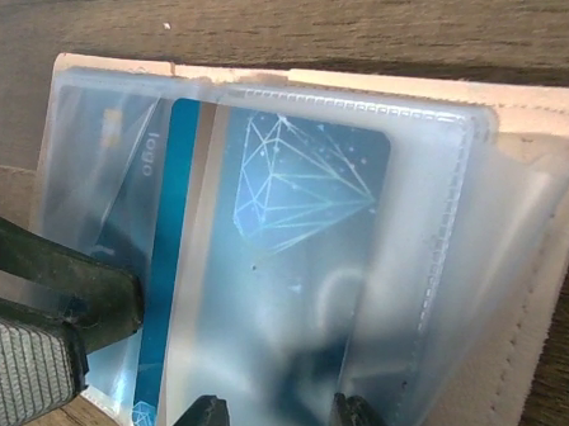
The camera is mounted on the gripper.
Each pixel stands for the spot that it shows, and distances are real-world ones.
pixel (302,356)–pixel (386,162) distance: 4.1 cm
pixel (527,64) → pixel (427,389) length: 5.7 cm
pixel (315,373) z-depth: 9.4 cm
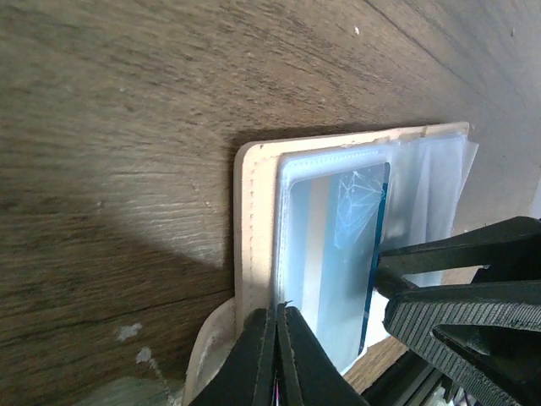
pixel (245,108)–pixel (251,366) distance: 5.5 cm
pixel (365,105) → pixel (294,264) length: 6.0 cm
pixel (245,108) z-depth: 7.8 cm
